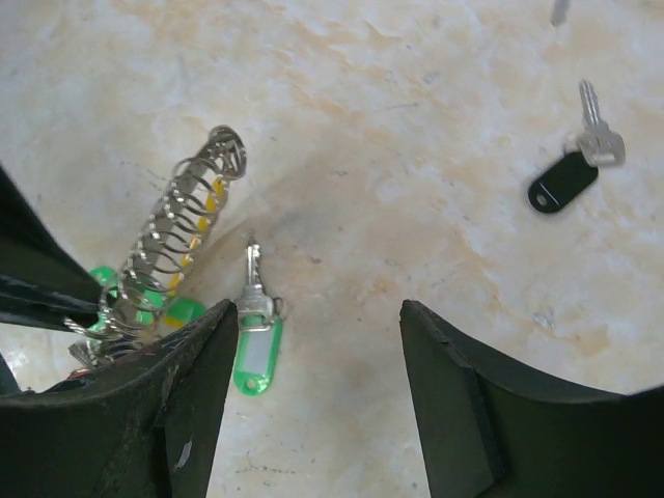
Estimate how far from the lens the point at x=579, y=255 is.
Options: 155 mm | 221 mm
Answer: 221 mm
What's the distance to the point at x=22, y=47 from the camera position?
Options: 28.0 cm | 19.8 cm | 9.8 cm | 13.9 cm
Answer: 28.0 cm
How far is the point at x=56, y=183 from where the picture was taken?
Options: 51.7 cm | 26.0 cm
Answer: 26.0 cm
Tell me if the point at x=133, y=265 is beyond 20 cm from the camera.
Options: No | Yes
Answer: No
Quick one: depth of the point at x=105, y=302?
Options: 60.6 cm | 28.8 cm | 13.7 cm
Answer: 13.7 cm
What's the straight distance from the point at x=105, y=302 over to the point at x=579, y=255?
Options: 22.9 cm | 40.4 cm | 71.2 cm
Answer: 22.9 cm
